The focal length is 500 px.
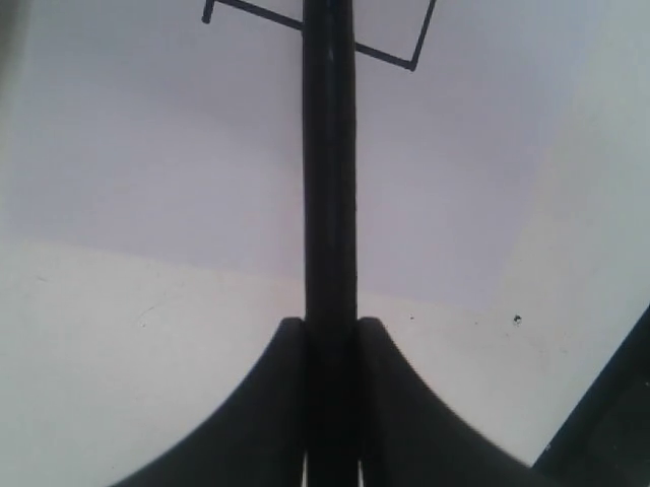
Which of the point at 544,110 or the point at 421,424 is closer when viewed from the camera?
the point at 421,424

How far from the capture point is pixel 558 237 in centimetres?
24.6

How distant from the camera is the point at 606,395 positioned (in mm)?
287

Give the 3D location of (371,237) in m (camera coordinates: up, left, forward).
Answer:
(-0.008, -0.021, 0.219)

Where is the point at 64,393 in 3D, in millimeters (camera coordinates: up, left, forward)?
(-69, 104, 202)

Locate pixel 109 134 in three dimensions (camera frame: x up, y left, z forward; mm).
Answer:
(31, 76, 179)

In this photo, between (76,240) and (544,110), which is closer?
(76,240)

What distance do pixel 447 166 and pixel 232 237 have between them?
98 mm

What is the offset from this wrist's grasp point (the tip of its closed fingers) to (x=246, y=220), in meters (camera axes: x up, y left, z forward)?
(0.032, 0.033, 0.082)

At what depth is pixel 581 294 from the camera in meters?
0.262

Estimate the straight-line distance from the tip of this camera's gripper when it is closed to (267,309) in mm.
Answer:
100

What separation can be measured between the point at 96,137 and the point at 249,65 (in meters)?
0.060

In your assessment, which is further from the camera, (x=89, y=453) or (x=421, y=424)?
(x=89, y=453)

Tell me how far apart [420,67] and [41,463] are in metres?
0.226

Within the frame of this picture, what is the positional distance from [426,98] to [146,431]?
185 millimetres

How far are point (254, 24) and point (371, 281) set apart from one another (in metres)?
0.117

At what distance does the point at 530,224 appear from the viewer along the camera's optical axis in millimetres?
240

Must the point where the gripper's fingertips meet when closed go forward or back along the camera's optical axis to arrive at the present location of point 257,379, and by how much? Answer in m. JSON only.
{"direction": "back", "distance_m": 0.032}

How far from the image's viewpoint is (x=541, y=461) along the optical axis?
0.955 ft

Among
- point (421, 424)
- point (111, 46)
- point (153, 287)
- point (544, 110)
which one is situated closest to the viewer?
point (421, 424)

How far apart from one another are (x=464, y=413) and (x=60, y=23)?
251 mm

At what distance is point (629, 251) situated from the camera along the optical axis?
0.261m

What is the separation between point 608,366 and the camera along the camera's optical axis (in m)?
0.282

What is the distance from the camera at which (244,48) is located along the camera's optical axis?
183 mm

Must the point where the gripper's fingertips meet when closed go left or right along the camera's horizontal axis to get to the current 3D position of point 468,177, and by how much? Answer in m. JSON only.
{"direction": "right", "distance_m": 0.063}

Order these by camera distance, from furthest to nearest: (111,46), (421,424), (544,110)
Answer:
(544,110) > (111,46) > (421,424)

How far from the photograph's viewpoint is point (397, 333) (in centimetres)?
23.8
